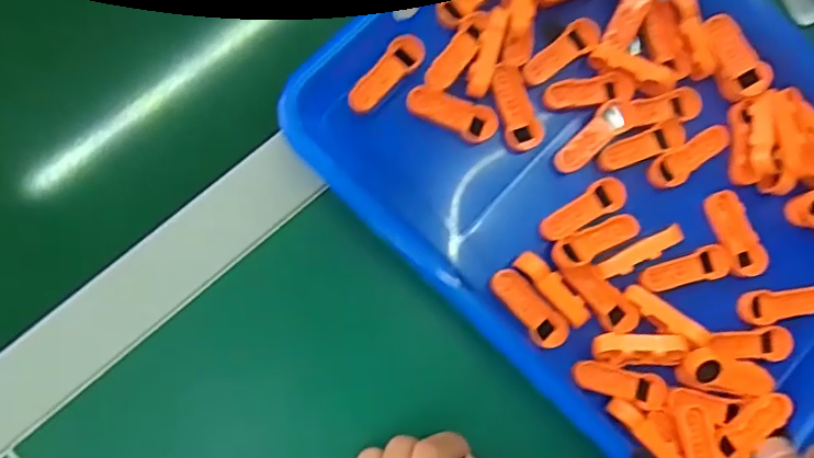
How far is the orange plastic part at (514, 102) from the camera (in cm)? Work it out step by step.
Opposite edges: (497, 66), (530, 149)
Actual span ≈ 5.1 cm
Apparent span = √((530 − 497)² + (149 − 66)²) = 89 px
Focal length ≈ 620 px
Depth = focal length × actual span ÷ apparent span = 620 × 5.1 ÷ 89 = 35.5 cm
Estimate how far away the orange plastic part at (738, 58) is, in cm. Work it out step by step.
Opposite edges: (704, 21), (759, 94)
Actual span ≈ 5.3 cm
Apparent span = √((759 − 704)² + (94 − 21)²) = 91 px
Depth = focal length × actual span ÷ apparent span = 620 × 5.3 ÷ 91 = 36.1 cm
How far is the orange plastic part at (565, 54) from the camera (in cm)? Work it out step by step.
Opposite edges: (523, 75), (598, 25)
Actual span ≈ 5.2 cm
Apparent span = √((598 − 523)² + (75 − 25)²) = 90 px
Depth = focal length × actual span ÷ apparent span = 620 × 5.2 ÷ 90 = 35.8 cm
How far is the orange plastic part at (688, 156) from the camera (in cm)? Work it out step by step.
Opposite edges: (649, 181), (729, 135)
Actual span ≈ 5.4 cm
Apparent span = √((729 − 649)² + (181 − 135)²) = 92 px
Depth = focal length × actual span ÷ apparent span = 620 × 5.4 ÷ 92 = 36.4 cm
